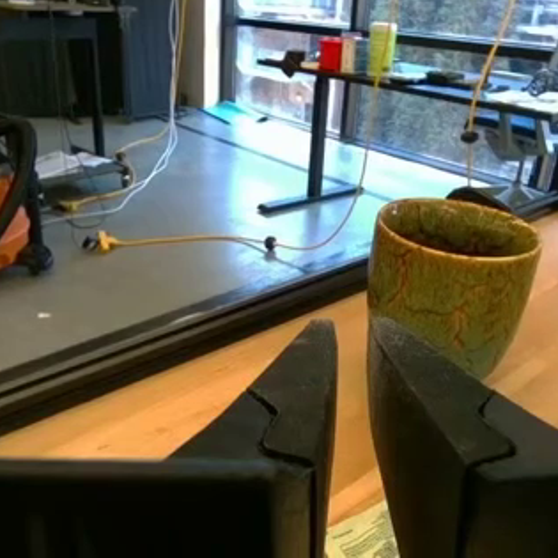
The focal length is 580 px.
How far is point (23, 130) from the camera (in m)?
2.353
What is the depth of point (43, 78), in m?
3.531
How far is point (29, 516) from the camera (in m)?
0.036
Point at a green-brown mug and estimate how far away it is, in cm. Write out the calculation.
Position in the image: (452, 268)
Edges: (370, 260), (525, 304)
Size in pixels = √((525 - 370)² + (304 - 260)²) = 161 px
Real size ≈ 9.4 cm
Depth = focal length × real size / size in pixels = 580 × 9.4 / 161 = 33.9 cm
